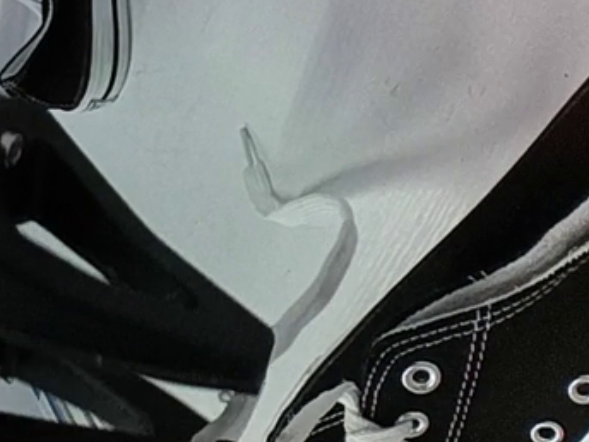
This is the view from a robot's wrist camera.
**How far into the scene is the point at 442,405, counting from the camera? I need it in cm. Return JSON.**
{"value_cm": 14.9}

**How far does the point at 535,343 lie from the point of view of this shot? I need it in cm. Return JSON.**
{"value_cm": 13.4}

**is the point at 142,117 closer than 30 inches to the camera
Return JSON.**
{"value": true}

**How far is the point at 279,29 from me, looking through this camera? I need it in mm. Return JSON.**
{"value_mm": 237}

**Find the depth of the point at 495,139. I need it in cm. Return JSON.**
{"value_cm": 17.8}

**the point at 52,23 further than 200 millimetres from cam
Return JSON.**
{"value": true}

